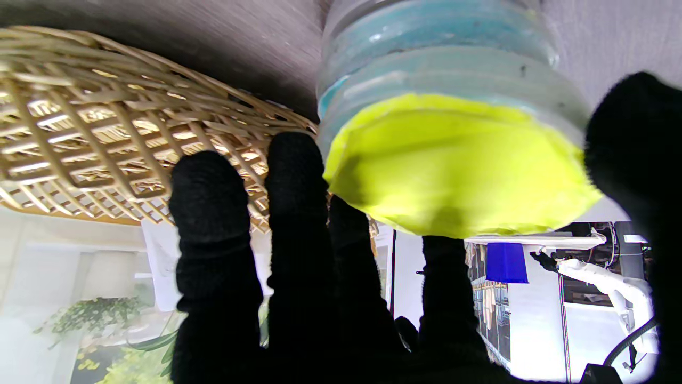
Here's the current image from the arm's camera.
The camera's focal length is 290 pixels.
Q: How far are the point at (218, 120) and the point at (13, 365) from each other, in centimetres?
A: 49.3
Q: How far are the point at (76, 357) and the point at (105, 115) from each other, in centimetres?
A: 48.8
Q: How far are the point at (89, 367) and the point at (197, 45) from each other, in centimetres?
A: 52.2
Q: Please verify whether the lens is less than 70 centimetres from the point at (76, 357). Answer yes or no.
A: yes
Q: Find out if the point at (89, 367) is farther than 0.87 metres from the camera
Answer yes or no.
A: no
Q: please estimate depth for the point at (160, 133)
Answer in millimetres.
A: 122
